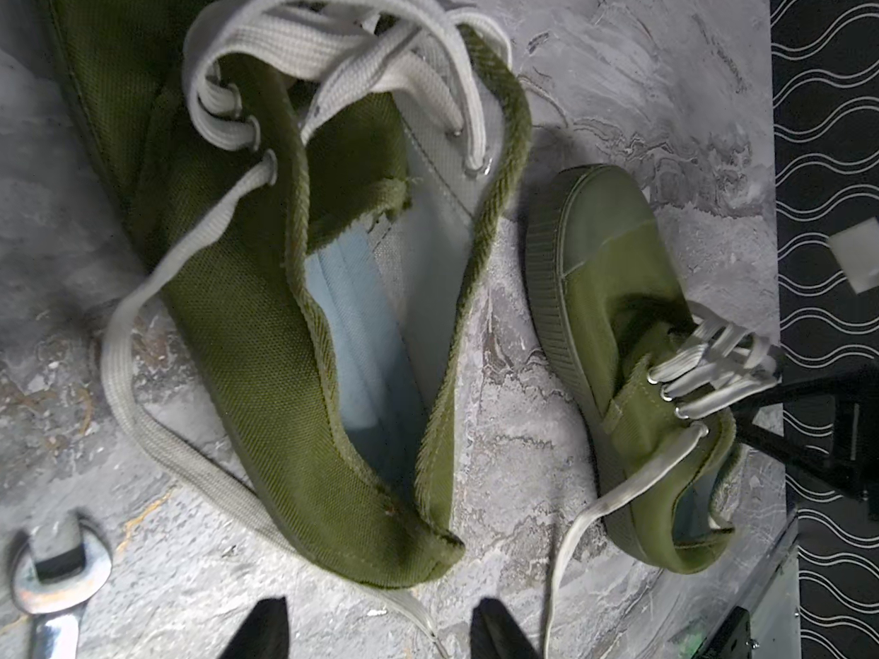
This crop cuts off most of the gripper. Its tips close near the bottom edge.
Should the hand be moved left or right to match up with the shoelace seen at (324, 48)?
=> Aligning the TCP with the shoelace seen at (324, 48) requires a shift to the left.
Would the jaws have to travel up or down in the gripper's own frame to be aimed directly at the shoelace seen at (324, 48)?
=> To aim directly at the shoelace seen at (324, 48), the end effector must shift, in its own frame, up.
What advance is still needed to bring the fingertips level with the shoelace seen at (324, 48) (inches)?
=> Moving straight along its axis, the tool tip reaches the level of the shoelace seen at (324, 48) after 2.8 inches.
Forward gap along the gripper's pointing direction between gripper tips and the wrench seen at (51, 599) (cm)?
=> The forward offset of the wrench seen at (51, 599) from the gripper's fingertips along the gripper's axis is 3.7 centimeters.
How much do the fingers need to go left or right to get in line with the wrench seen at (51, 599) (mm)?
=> The left-right offset of the wrench seen at (51, 599) with respect to the end effector is 102 millimeters to the left.
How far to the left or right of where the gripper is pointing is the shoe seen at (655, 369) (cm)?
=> Measured left/right from the fingertips, the shoe seen at (655, 369) sits 16.2 centimeters to the right.
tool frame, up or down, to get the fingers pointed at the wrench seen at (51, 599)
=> In the tool frame, pointing straight at the wrench seen at (51, 599) requires the gripper to move down.
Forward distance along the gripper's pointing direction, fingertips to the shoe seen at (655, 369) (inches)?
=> The forward distance from the fingertips along the tool axis to the shoe seen at (655, 369) is 7.4 inches.
